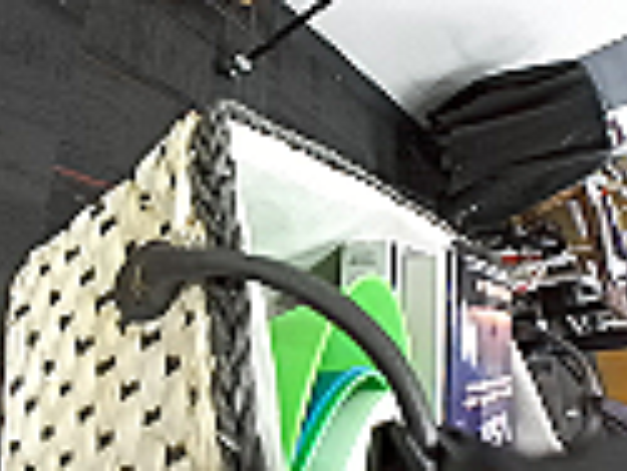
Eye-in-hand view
How much distance separates the camera from pixel column 433, row 142? Answer in m. Just the number. -> 2.54
does pixel column 313, row 82 sit closer to the lens than pixel column 47, row 137 does -> No
For this image, is pixel column 468, row 298 less than 0.23 meters away from the camera? -> No
From the camera's point of view, how much farther is pixel column 398, row 112 than pixel column 67, row 22? Answer in m. Just the number. -> 1.21
What is the direct line distance between pixel column 238, row 97 and pixel column 433, row 142? Answer in m. Just the number. -> 1.38
